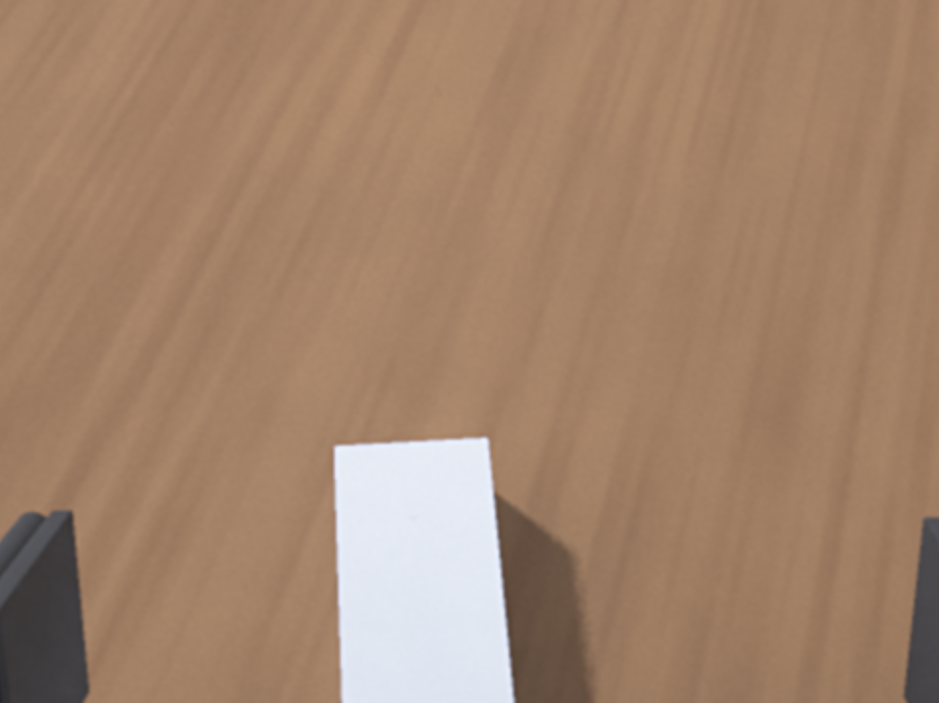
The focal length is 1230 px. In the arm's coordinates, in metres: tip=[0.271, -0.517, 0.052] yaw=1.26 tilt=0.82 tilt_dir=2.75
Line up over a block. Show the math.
Block: at (423, 620)
Going straight down, the gripper lands at: (470, 689)
Offset right in the image ≈ -0.007 m
Offset up in the image ≈ 0.008 m
Image right, in the arm's axes = (cos(yaw), sin(yaw)) = (cos(1.26), sin(1.26)) = (0.306, 0.952)
Image up, in the arm's axes = (-sin(yaw), cos(yaw)) = (-0.952, 0.306)
Move = offset right × image right + offset up × image up = -0.007 × (0.306, 0.952) + 0.008 × (-0.952, 0.306) = (-0.010, -0.004) m
Target = tip + move = (0.271, -0.517) + (-0.010, -0.004) = (0.261, -0.521) m
Distance to move = √((-0.010)² + (-0.004)²) = 0.011 m
Lined up before moving (within 0.02 m)? 0.011 < 0.02, so yes
